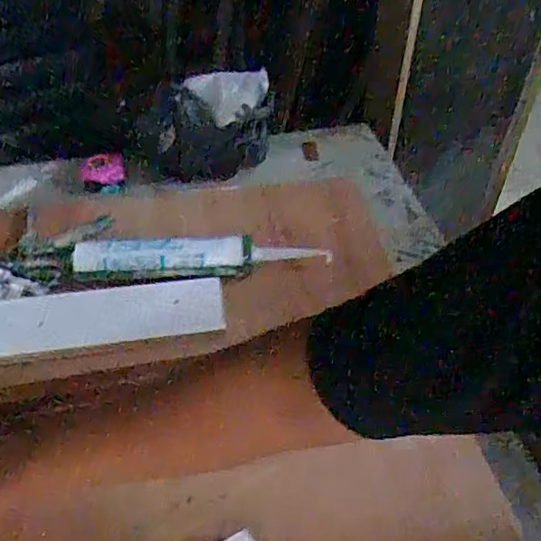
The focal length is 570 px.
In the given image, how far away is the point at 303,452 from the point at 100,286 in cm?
32.1

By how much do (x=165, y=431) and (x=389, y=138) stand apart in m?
0.68

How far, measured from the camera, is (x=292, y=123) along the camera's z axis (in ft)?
3.09

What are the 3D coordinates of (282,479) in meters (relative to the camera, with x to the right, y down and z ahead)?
(0.012, 0.201, 0.543)

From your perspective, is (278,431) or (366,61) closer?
(278,431)

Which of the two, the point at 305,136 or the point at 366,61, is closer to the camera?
the point at 366,61

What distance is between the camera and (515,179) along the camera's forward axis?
0.69m

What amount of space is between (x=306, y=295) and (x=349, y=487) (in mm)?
259

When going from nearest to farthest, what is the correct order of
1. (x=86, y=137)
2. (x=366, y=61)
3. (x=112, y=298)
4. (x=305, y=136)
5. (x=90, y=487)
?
1. (x=90, y=487)
2. (x=112, y=298)
3. (x=366, y=61)
4. (x=86, y=137)
5. (x=305, y=136)

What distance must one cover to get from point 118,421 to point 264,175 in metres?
0.47

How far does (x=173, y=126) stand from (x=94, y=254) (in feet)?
0.79

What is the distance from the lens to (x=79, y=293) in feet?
2.23

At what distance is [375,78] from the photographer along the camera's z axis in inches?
33.18

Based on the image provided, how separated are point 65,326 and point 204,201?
0.33 m

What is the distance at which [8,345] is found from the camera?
63.9 centimetres

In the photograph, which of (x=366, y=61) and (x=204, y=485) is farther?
(x=366, y=61)

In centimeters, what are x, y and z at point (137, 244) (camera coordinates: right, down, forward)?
(-16.3, -3.2, 69.5)

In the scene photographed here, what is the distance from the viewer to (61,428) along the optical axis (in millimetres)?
535

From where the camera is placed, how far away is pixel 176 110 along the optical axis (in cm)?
79.8

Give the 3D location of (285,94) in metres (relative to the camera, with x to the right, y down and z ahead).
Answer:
(0.024, -0.282, 0.907)

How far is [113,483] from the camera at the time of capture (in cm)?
52.1

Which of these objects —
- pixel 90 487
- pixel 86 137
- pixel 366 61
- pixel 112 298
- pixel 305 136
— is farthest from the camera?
pixel 305 136

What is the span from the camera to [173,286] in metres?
0.69
